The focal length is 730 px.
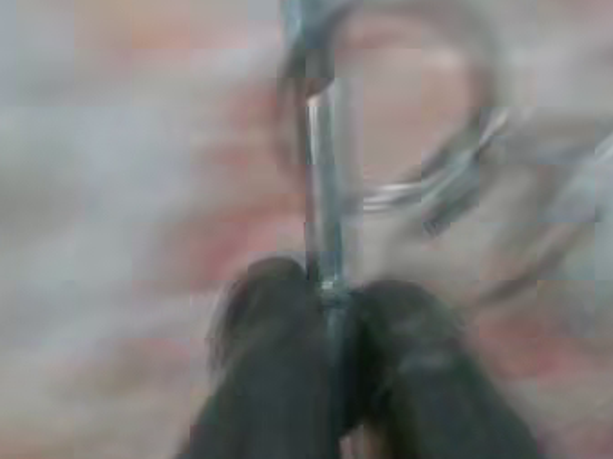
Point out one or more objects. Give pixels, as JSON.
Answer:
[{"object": "keys", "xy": [396, 112]}]

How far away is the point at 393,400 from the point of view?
0.221ft

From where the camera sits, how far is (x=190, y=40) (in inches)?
6.81

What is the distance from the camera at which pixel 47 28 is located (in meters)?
0.17

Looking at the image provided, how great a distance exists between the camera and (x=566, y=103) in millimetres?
201

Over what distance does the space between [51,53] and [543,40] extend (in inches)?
4.77

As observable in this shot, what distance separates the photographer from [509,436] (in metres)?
0.06

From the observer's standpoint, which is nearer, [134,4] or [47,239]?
[134,4]

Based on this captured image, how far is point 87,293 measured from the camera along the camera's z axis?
204 mm

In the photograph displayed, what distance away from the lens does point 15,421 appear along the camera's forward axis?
224 millimetres

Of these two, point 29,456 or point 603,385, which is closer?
point 29,456

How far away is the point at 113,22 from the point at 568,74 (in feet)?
0.39

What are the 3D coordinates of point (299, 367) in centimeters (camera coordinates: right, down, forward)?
(-0.1, 1.4, 7.1)

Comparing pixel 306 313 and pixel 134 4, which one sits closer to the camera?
pixel 306 313

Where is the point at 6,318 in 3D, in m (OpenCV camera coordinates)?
(-0.085, 0.025, 0.203)

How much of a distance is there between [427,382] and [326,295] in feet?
0.10

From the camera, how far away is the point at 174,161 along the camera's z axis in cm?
18.8

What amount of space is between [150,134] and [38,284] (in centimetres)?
5.5
